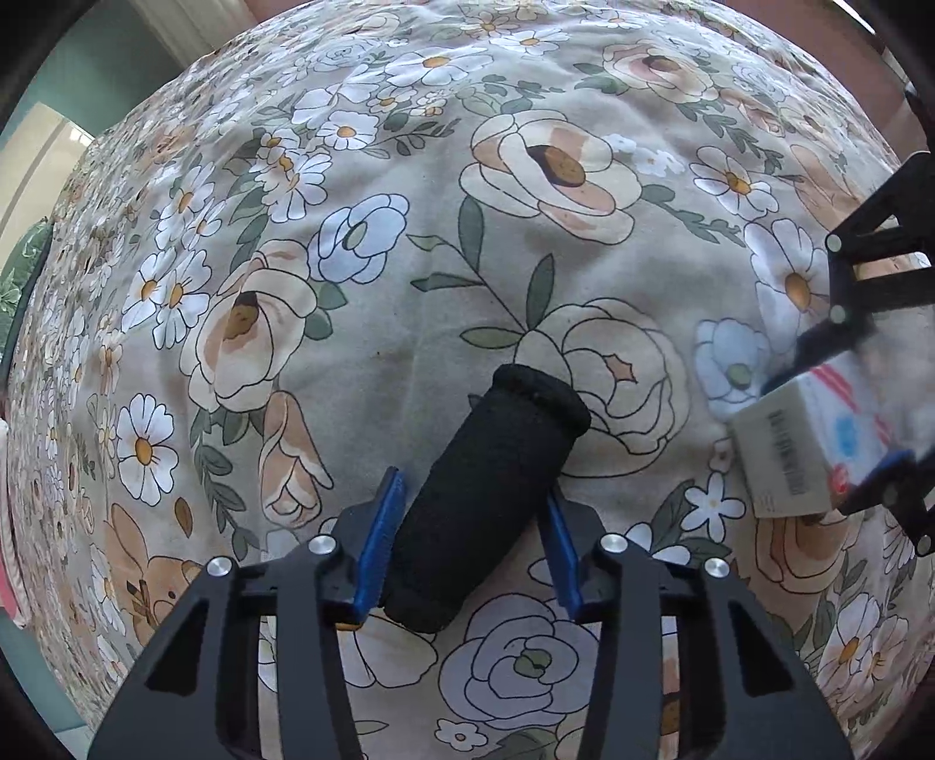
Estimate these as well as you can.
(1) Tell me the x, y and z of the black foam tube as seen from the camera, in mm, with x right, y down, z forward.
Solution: (7, 19, 92)
